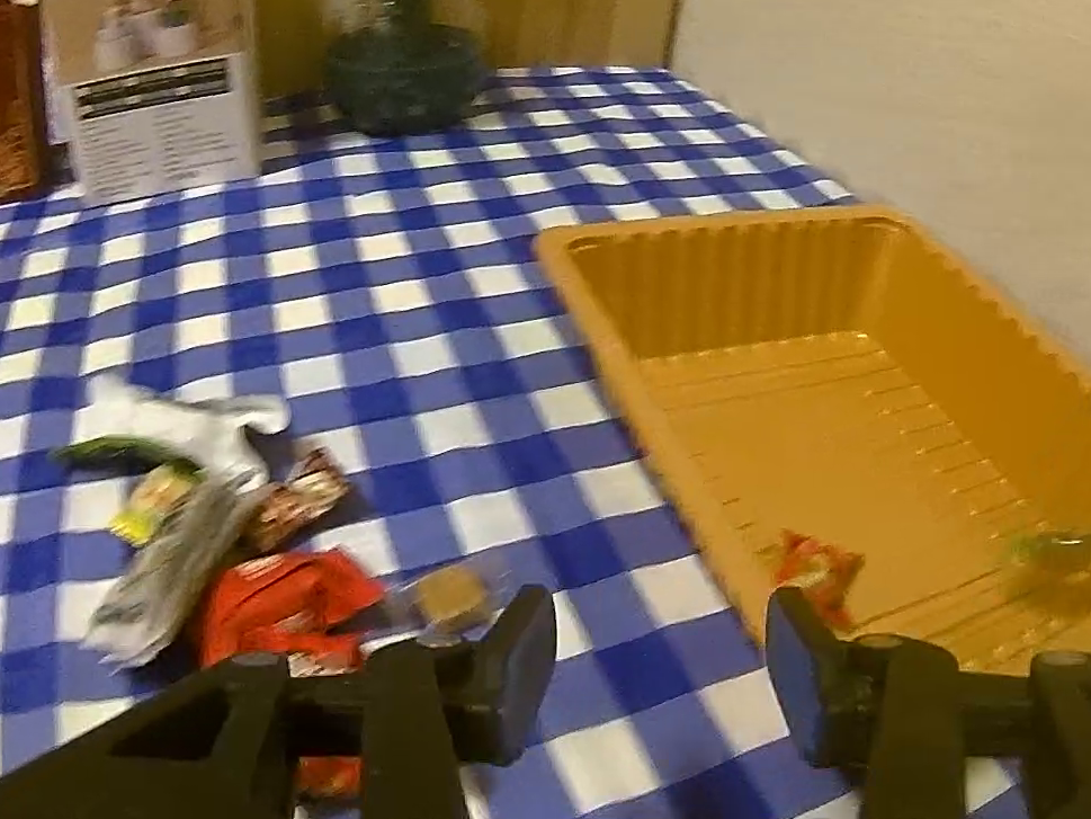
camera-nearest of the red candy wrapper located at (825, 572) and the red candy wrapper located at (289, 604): the red candy wrapper located at (289, 604)
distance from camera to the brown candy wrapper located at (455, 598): 28.0 centimetres
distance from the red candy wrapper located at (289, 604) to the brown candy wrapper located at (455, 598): 5.8 centimetres
